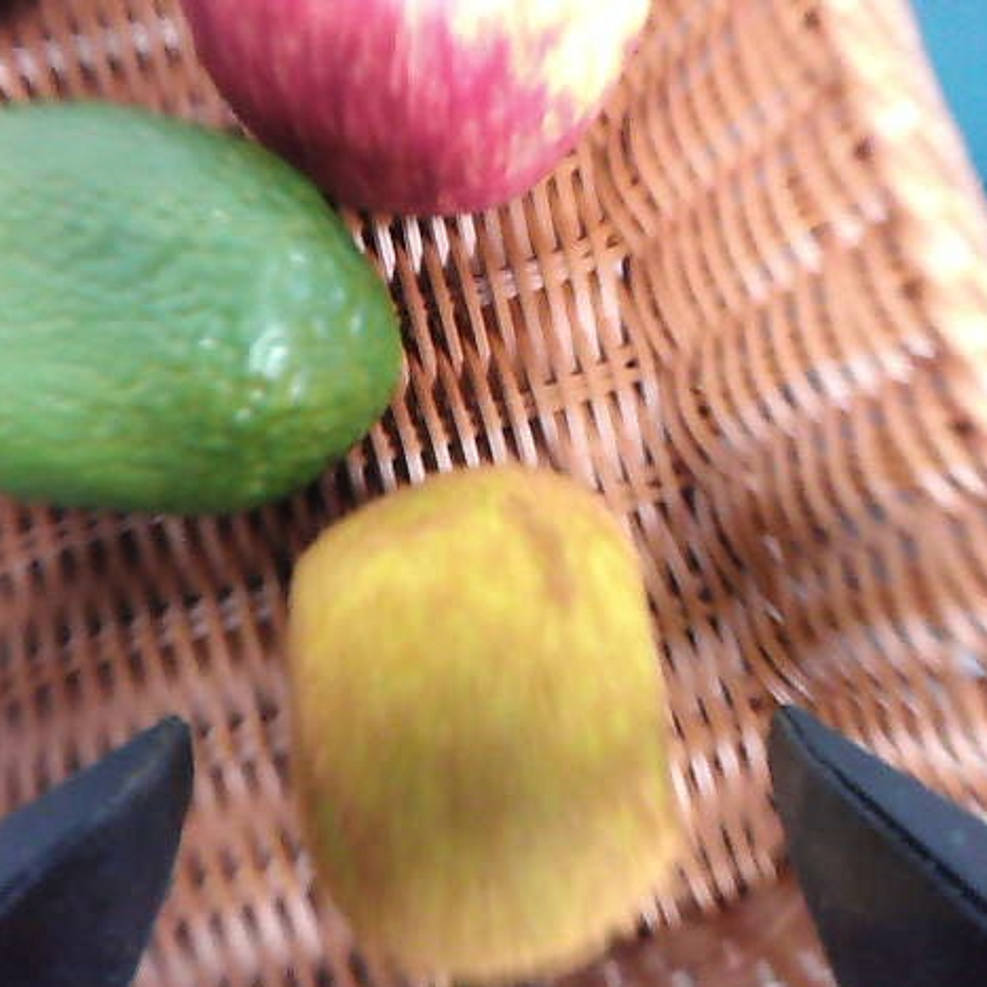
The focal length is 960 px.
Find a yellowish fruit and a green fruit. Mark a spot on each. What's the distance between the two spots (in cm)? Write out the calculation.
Yellowish fruit: pixel (480, 730), depth ≈ 12.2 cm
Green fruit: pixel (100, 307), depth ≈ 12.2 cm
Difference in the image plane ≈ 7.2 cm
Depth difference = 12.2 - 12.2 = 0.0 cm
Straight-line distance = √(difference in the image plane² + depth difference²) = √(7.2² + 0.0²) = 7.2 cm
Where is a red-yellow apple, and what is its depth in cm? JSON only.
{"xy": [408, 87], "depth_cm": 12.8}
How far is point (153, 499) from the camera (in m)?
0.135
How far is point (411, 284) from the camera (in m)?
0.180
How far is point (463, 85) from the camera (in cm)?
12.8
